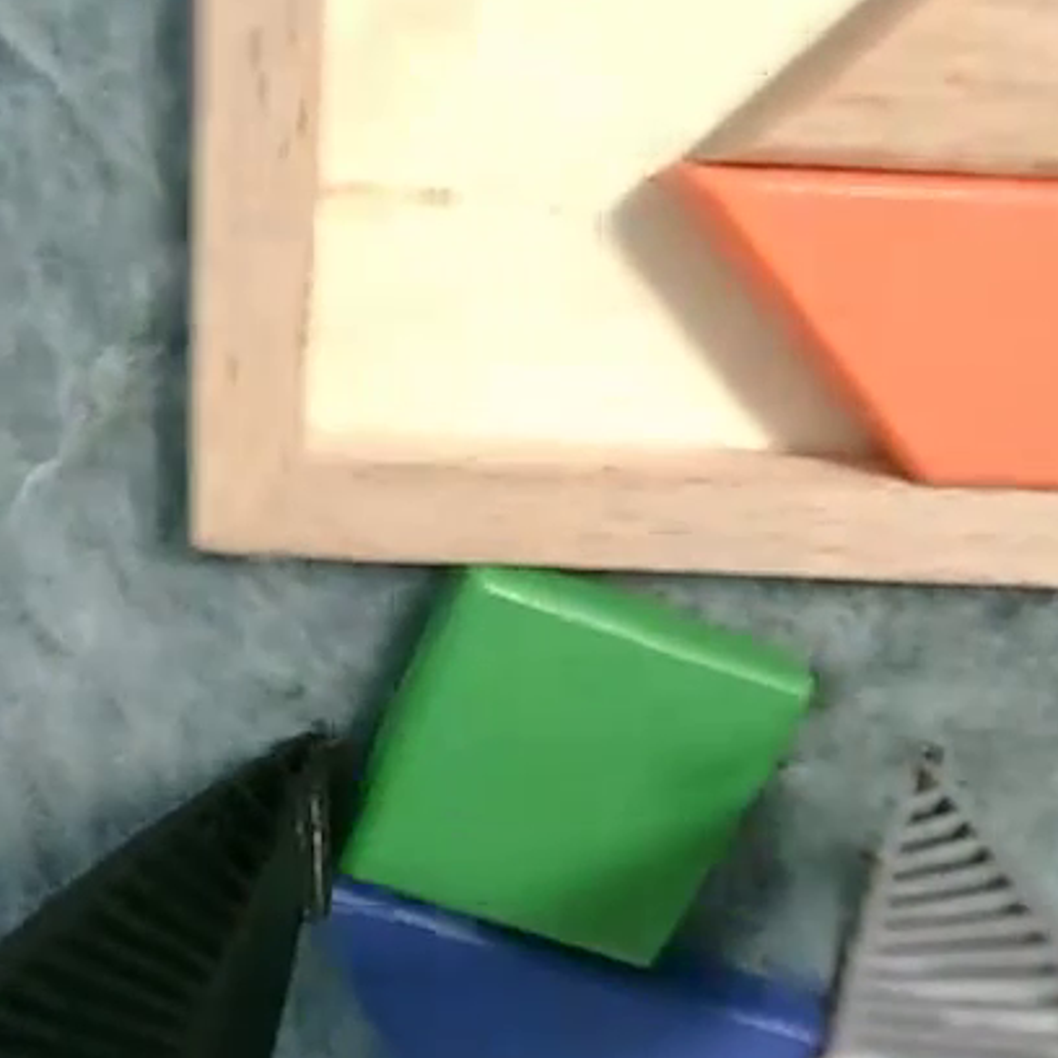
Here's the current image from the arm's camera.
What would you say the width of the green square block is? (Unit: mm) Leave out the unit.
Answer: 35
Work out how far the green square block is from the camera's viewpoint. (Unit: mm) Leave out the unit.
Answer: 111
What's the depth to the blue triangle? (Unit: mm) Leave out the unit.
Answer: 125
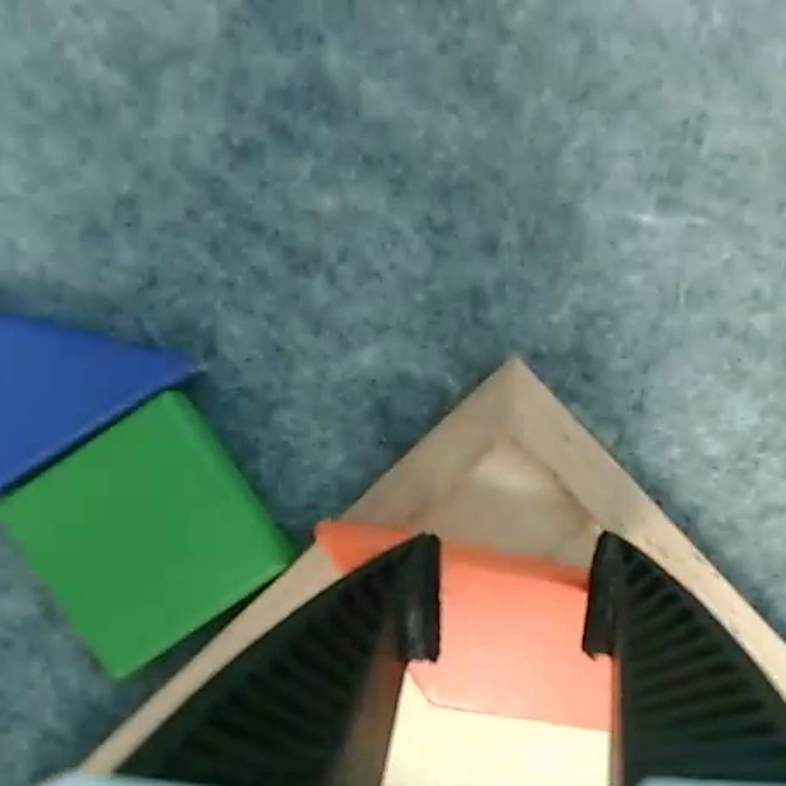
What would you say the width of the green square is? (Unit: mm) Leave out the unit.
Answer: 36
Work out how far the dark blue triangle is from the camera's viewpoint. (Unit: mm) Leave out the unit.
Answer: 127
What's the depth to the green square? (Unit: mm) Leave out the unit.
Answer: 128
